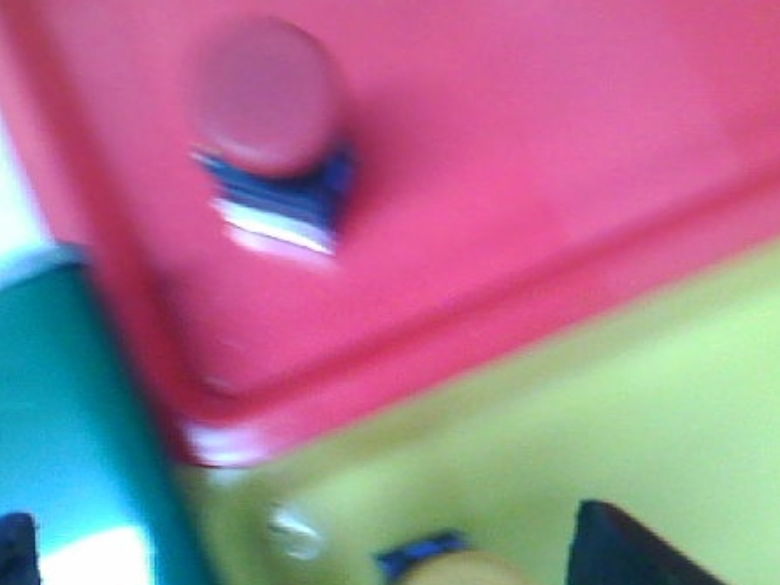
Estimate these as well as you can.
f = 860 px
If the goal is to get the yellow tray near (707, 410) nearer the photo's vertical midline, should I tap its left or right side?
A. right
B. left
A.
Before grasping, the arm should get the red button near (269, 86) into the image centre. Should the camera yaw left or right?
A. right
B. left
B.
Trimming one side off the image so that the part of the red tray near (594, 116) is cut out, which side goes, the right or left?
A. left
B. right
B.
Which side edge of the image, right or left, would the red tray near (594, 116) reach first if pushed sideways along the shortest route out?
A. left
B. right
B.
